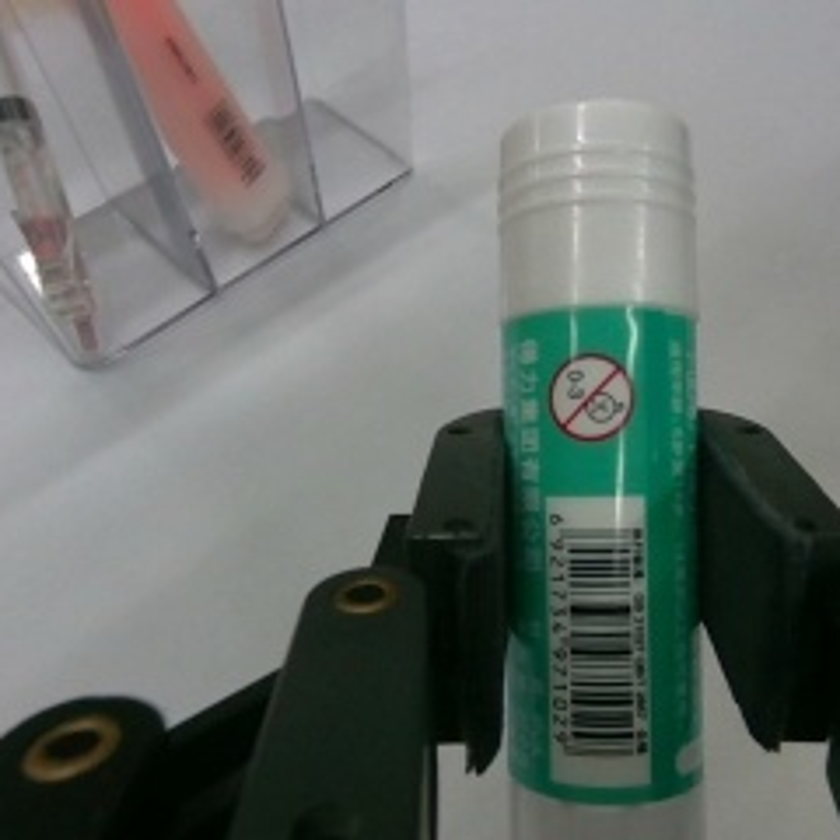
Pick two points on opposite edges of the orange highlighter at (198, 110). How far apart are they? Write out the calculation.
Actual span ~ 2.0 cm
Edge pixels: (163, 132), (232, 90)
Span in pixels = sqrt((232 - 163)**2 + (132 - 90)**2) = 81 px
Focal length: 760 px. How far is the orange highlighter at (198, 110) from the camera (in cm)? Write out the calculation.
Depth = focal length * actual span / span in pixels = 760 * 2.0 / 81 = 18.8 cm
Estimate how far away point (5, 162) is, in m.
0.154
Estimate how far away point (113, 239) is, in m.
0.187
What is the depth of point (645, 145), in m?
0.079
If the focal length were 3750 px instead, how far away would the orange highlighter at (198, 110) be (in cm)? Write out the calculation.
Depth = focal length * actual span / span in pixels = 3750 * 2.0 / 81 = 92.6 cm
